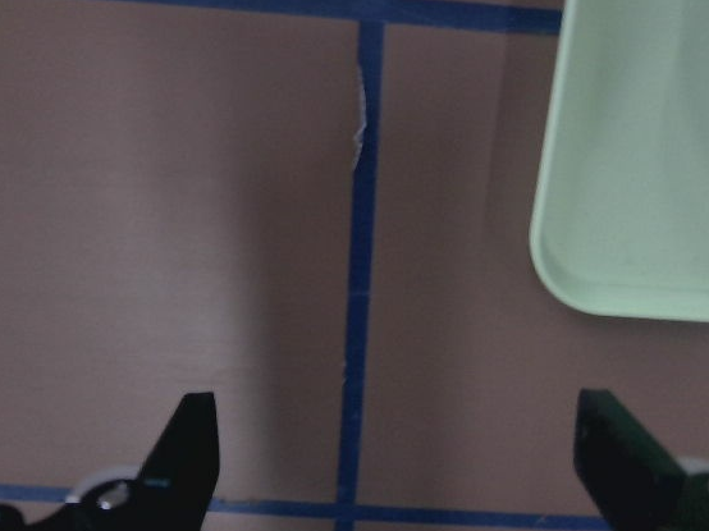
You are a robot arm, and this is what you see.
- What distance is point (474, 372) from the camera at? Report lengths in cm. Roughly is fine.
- 28 cm, roughly.
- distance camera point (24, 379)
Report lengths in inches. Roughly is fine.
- About 11 in.
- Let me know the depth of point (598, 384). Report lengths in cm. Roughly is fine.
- It's roughly 28 cm from the lens.
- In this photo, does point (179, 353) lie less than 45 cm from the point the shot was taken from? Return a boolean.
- true
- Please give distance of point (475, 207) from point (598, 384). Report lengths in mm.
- Around 104 mm.
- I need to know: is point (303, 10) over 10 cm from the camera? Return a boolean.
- true
